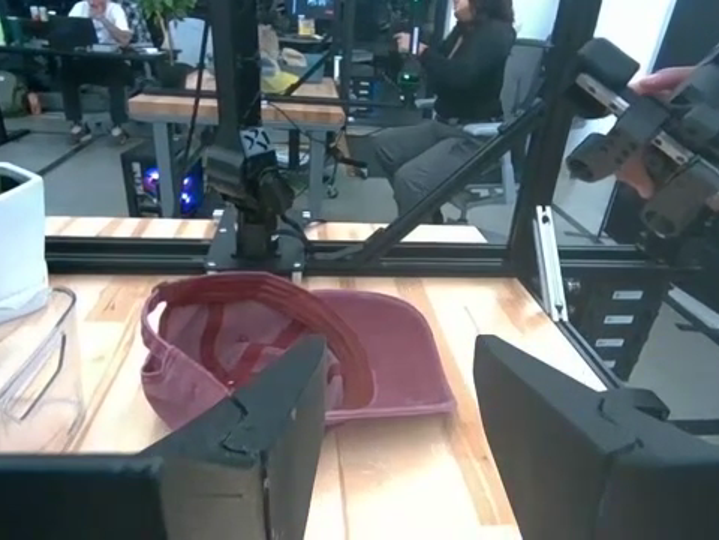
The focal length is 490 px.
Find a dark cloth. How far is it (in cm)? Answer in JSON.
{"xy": [465, 77], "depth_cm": 228.0}
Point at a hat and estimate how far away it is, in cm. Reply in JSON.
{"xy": [238, 315], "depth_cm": 49.2}
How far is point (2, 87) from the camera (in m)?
3.799
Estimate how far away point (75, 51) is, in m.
3.369
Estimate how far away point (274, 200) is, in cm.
59.2
